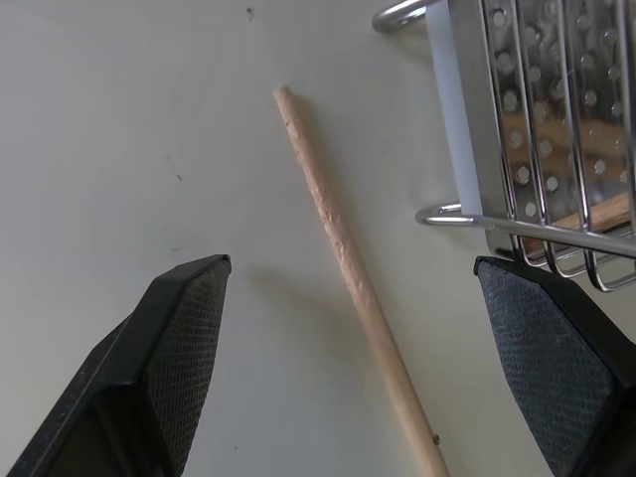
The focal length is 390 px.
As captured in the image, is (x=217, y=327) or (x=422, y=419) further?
(x=422, y=419)

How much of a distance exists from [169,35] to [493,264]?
4.01 inches

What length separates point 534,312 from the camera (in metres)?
0.074

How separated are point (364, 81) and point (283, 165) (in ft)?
0.113

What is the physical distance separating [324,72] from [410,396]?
0.104 meters

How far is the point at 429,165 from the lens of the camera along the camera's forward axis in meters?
0.123

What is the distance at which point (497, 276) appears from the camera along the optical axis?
9.1cm

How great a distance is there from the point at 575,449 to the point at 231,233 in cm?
9.0

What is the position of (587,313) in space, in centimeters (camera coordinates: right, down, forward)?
(4.5, 1.2, 6.6)

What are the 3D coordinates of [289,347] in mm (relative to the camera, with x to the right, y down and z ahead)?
(-8, 32, 119)

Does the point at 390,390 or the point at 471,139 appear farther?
the point at 390,390

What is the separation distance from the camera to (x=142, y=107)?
105 millimetres

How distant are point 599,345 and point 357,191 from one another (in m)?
0.074

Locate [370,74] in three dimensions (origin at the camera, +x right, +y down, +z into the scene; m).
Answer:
(0.015, -0.049, 0.116)

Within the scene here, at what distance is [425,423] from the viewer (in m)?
0.130

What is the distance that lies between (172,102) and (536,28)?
0.090m

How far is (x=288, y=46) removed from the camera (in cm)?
11.1

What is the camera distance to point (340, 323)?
12.3cm

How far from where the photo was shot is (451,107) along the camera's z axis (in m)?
0.105

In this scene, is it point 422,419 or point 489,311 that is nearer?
point 489,311

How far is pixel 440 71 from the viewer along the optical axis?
4.09 inches
